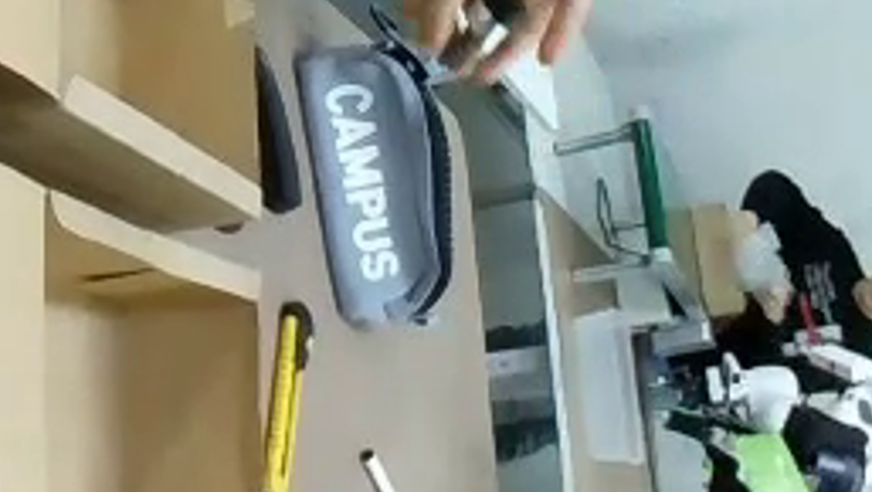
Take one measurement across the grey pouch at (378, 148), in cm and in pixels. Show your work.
Physical size ≈ 21.6 cm
Edges: (362, 46), (407, 321)
Size in pixels = √((407 − 362)² + (321 − 46)²) = 279 px
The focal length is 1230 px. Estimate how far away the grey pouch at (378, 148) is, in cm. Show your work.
Distance from the camera = focal length × physical size ÷ size in pixels = 1230 × 21.6 ÷ 279 = 95.2 cm
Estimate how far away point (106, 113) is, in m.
0.482
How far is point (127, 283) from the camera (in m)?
0.565
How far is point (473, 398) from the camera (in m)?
1.195
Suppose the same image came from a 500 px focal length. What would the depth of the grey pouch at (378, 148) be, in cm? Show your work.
Distance from the camera = focal length × physical size ÷ size in pixels = 500 × 21.6 ÷ 279 = 38.7 cm
